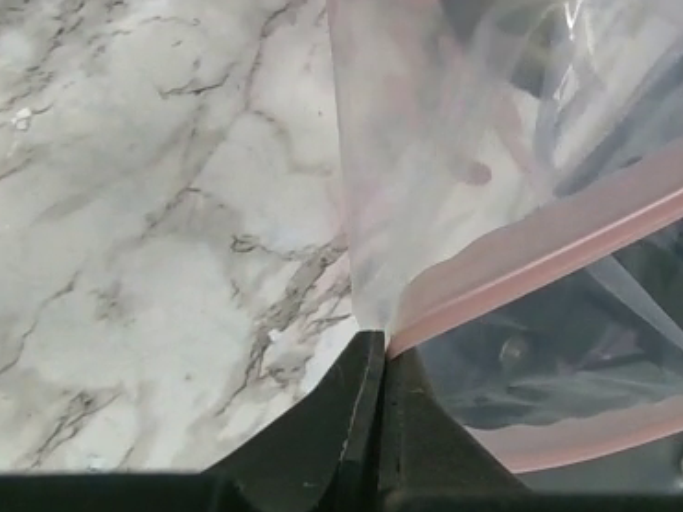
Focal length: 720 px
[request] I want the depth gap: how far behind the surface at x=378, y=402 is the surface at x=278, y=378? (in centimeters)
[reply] 24.8 cm.
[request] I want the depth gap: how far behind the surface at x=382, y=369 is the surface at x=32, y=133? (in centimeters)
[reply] 12.5 cm.
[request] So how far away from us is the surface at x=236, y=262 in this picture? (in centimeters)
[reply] 31.9 cm.
